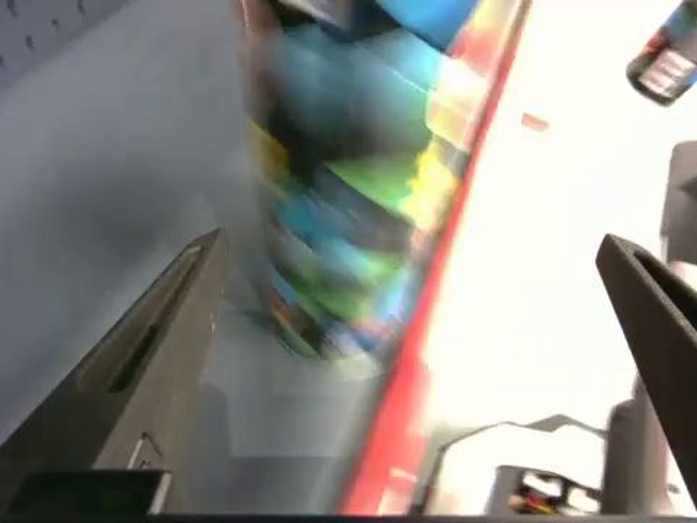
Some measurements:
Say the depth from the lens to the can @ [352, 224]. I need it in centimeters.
14.2
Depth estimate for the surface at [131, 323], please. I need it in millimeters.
93
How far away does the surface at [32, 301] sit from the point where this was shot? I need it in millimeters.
240
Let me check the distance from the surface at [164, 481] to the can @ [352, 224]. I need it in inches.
3.6
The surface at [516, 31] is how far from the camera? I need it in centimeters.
41.2
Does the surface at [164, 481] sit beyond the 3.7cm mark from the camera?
Yes
